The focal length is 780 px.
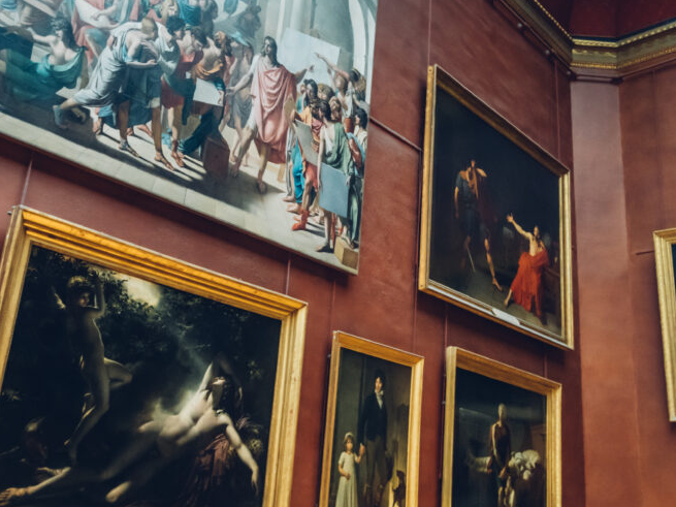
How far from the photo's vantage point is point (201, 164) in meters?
6.33

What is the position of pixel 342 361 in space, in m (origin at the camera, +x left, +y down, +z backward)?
(-0.03, 1.00, -7.22)

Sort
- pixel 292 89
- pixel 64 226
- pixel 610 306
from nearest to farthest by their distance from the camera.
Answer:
1. pixel 64 226
2. pixel 292 89
3. pixel 610 306

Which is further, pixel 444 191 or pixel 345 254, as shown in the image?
pixel 444 191

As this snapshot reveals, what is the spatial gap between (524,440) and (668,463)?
7.91 feet

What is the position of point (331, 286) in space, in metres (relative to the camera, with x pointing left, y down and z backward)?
(0.06, 0.32, -7.45)

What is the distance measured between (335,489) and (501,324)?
355cm

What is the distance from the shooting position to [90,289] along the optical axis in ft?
17.4

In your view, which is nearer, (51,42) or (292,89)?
(51,42)

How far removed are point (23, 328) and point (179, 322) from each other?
1.27m

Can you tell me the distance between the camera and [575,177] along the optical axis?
40.2 feet

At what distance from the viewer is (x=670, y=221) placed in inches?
450

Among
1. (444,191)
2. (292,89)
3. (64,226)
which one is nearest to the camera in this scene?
(64,226)

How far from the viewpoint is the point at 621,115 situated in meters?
12.5

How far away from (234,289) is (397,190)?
2883 millimetres

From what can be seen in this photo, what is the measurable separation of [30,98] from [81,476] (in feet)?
8.53

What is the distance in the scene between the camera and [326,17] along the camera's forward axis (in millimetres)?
7999

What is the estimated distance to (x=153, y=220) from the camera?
6.02 metres

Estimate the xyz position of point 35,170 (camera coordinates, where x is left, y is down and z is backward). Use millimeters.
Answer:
(2122, -580, -5367)

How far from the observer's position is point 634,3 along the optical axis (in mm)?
12984

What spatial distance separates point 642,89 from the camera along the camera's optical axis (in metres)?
12.5

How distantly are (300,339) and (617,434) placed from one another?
6027 mm

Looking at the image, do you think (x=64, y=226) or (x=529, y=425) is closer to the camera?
(x=64, y=226)
